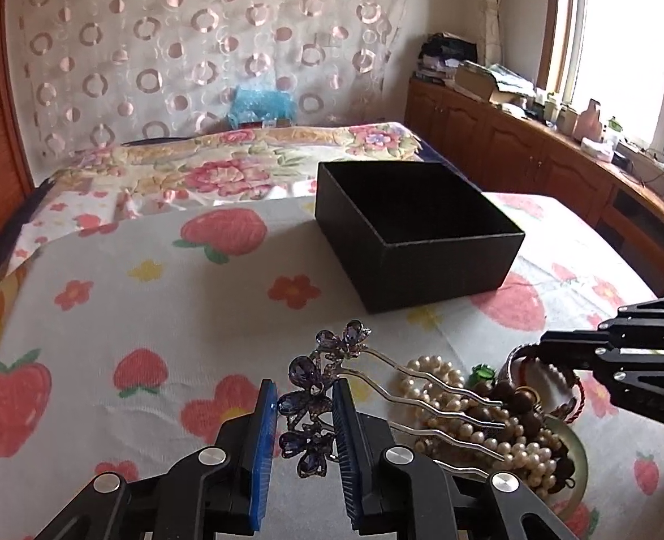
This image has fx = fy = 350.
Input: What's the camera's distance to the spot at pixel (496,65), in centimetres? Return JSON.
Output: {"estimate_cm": 162}
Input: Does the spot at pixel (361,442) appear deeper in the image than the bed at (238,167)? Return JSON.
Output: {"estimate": false}
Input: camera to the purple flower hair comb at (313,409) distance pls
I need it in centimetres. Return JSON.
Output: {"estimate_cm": 12}
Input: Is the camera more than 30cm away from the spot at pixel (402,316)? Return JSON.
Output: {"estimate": false}
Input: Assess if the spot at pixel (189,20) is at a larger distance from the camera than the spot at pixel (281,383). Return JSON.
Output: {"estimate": true}
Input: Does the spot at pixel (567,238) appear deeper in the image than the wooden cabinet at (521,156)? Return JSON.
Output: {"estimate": false}
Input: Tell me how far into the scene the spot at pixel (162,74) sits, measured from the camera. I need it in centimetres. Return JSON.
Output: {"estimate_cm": 155}
